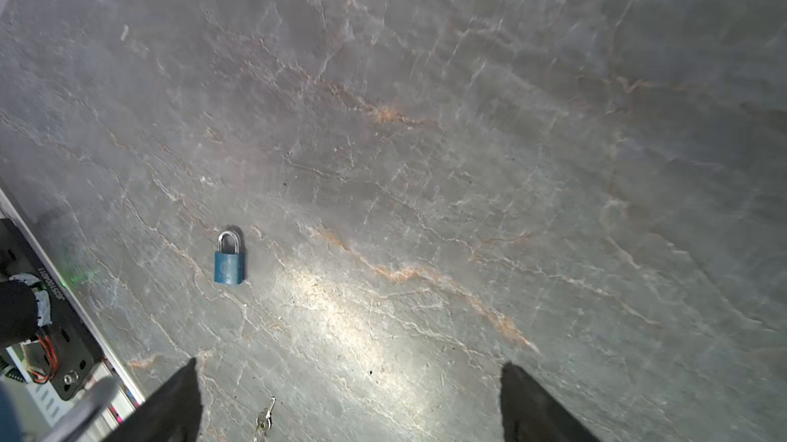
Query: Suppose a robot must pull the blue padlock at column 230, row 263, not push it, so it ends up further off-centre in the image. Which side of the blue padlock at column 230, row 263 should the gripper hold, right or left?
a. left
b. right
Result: a. left
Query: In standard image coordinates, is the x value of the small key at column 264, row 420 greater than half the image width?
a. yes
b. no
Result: b. no
